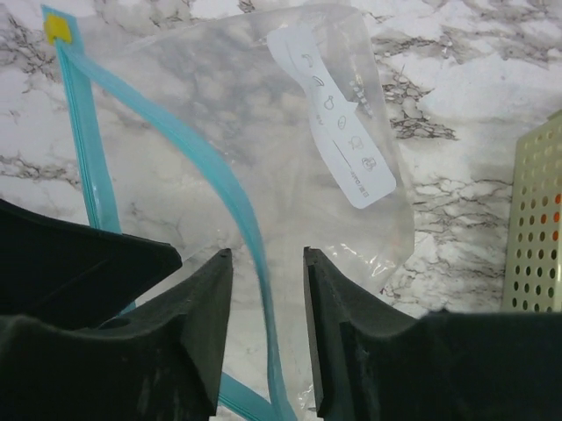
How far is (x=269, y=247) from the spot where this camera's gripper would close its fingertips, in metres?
0.200

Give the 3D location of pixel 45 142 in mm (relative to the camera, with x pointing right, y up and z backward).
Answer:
(-258, 76, -368)

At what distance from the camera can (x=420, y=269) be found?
0.339m

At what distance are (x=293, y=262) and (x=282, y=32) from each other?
0.807 ft

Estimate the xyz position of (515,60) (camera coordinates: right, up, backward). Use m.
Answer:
(0.242, 0.159, -0.354)

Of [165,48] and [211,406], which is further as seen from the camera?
[165,48]

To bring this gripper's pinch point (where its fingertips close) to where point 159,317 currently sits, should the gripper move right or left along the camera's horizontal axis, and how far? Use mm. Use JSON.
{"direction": "left", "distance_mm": 22}

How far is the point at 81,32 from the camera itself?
1.241 ft

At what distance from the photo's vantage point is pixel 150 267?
174mm

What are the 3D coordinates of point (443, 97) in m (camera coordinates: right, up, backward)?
(0.165, 0.120, -0.354)

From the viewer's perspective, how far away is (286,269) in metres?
0.345

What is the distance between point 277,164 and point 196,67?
13.8 centimetres

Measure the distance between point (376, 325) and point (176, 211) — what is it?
0.316 m

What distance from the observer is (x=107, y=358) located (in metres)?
0.046

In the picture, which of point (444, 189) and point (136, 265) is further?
point (444, 189)

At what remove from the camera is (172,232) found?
1.160 feet

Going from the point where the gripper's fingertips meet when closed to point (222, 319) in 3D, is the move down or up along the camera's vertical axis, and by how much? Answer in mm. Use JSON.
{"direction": "down", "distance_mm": 18}

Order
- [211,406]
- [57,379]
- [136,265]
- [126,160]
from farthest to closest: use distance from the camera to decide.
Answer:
[126,160] > [136,265] > [211,406] > [57,379]

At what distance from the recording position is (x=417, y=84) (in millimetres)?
357

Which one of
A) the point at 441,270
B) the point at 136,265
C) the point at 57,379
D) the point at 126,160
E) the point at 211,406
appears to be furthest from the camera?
the point at 126,160

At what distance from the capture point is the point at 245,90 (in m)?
0.364

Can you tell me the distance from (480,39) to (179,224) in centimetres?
37.1

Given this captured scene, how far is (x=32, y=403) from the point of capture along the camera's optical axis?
0.120 feet

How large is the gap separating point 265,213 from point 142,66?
0.211 m

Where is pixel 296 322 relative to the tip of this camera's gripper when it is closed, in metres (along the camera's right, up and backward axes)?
(0.018, -0.089, -0.191)

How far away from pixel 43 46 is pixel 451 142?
17.91 inches

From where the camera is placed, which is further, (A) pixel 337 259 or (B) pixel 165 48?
(B) pixel 165 48
